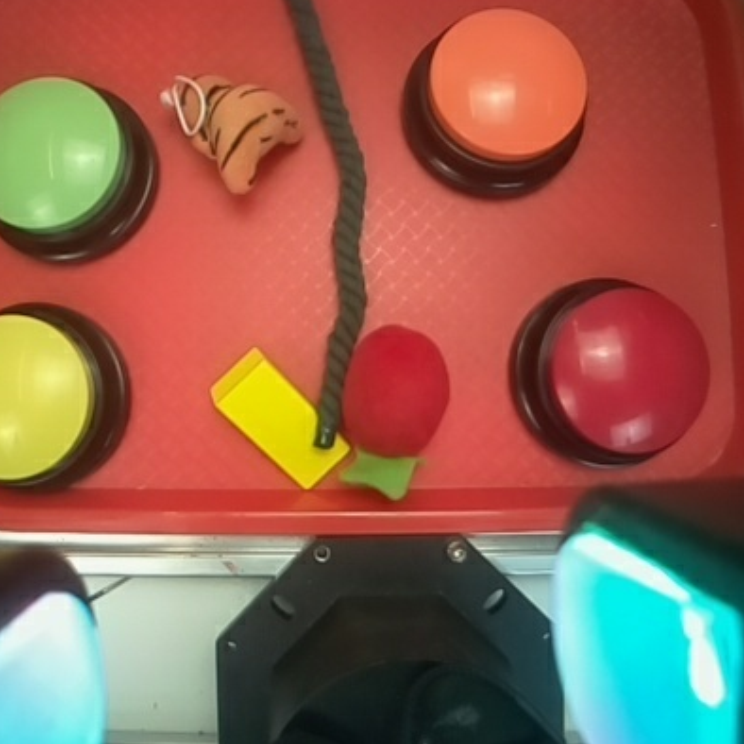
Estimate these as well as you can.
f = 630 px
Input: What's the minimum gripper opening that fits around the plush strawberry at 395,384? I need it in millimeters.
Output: 40mm
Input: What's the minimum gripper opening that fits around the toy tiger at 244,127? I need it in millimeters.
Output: 50mm
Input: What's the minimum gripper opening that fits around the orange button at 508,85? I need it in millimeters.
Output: 71mm
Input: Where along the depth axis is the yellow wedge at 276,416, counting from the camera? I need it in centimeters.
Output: 28.2cm
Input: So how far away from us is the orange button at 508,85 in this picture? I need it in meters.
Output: 0.269m
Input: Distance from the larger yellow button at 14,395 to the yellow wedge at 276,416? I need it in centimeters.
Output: 11.0cm
